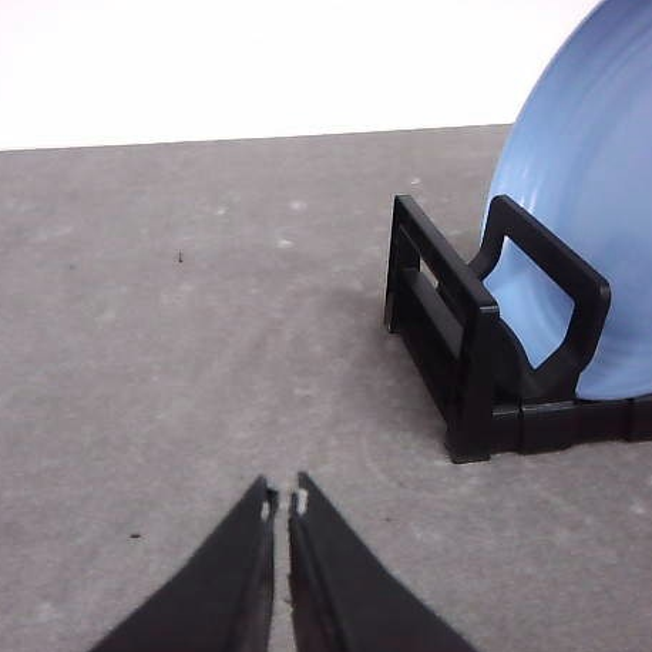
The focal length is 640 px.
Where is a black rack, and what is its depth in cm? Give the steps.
Position in the image: (501, 405)
Edge pixels: (536, 220), (564, 448)
Apparent span = √((564 − 536)² + (448 − 220)²) = 230 px
Real span ≈ 10.6 cm
Distance from the camera = focal length × real span / apparent span = 640 × 10.6 / 230 = 29.5 cm
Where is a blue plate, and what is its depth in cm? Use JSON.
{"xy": [610, 155], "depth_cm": 32.8}
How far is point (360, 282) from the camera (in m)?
0.43
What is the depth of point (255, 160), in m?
0.65
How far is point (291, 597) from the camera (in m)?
0.11
